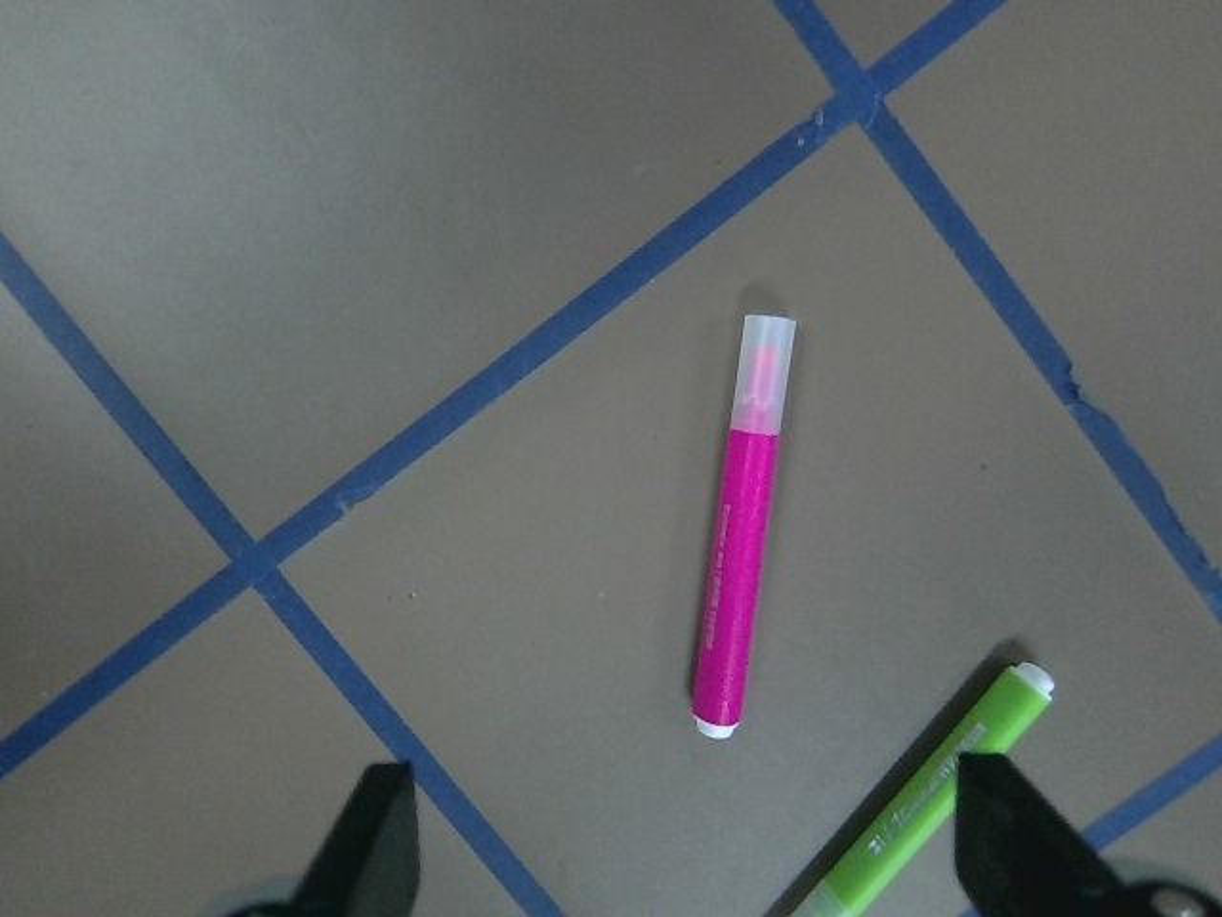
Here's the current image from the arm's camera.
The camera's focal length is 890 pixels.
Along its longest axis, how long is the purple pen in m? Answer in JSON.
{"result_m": 0.126}
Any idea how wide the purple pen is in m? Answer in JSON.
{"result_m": 0.015}
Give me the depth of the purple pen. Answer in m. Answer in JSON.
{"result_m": 0.259}
